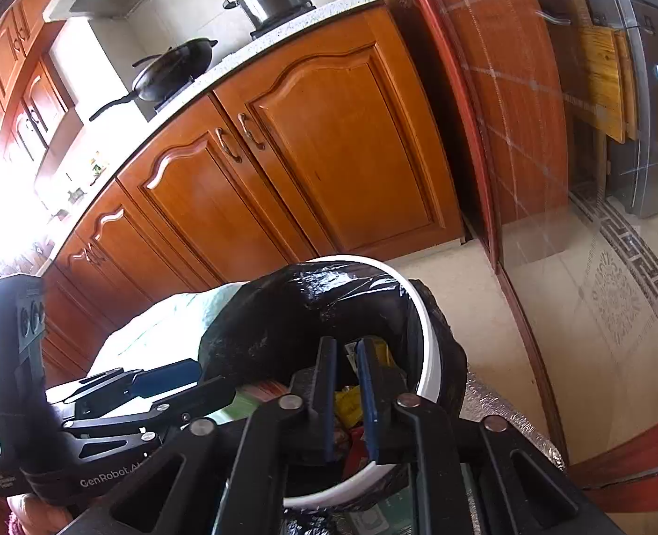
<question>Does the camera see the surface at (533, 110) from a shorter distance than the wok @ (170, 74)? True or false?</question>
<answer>True</answer>
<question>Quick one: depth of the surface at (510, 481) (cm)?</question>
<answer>4.2 cm</answer>
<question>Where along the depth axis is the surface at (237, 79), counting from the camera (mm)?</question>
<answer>546 mm</answer>
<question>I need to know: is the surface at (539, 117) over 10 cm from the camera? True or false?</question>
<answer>True</answer>
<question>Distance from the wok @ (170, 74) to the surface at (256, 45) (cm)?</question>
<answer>44.7 cm</answer>
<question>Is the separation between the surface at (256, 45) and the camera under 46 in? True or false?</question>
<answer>True</answer>
